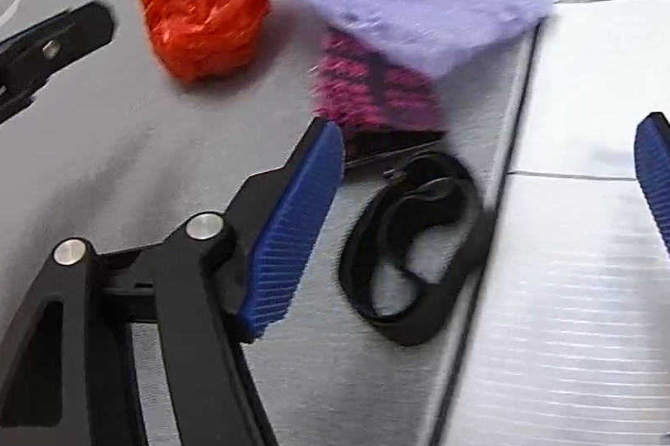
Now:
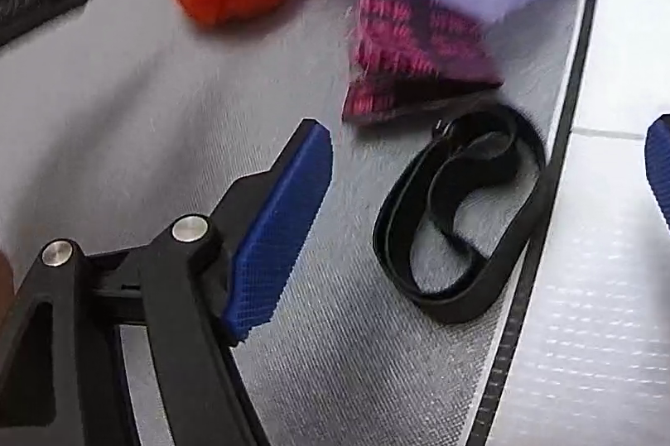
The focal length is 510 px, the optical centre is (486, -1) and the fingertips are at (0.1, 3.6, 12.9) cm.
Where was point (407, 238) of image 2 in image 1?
[367, 270]
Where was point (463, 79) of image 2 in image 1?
[412, 130]
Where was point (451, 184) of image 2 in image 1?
[403, 223]
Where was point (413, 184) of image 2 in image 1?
[371, 222]
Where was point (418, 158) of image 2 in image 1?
[375, 200]
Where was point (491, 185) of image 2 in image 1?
[437, 224]
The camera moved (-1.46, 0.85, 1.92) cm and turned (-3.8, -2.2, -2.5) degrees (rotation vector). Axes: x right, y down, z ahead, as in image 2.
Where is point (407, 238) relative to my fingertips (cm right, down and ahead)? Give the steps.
In image 1: (367, 270)
Lens distortion: too large to triangulate
Estimated depth ≈ 13.6 cm
Right of the camera ≈ -2.3 cm
Down from the camera ≈ 7.0 cm
From the fingertips = (right, down, depth) - fingertips = (-2.3, 7.0, 13.6) - (0.1, 3.6, 12.9) = (-2.4, 3.4, 0.7) cm
If I closed now, would that point be between the fingertips? no
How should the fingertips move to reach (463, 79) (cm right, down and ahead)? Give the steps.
In image 1: (412, 130)
Lens distortion: too large to triangulate
Estimated depth ≈ 16.8 cm
Right of the camera = (x - centre x) · depth / focal length = (463 - 486) · 16.8 / 510 = -0.8 cm
Down from the camera = (y - centre y) · depth / focal length = (79 - (-1)) · 16.8 / 510 = 2.6 cm
From the fingertips = (right, down, depth) - fingertips = (-0.8, 2.6, 16.8) - (0.1, 3.6, 12.9) = (-0.9, -1.0, 3.9) cm
If I closed now, would that point be between the fingertips? no
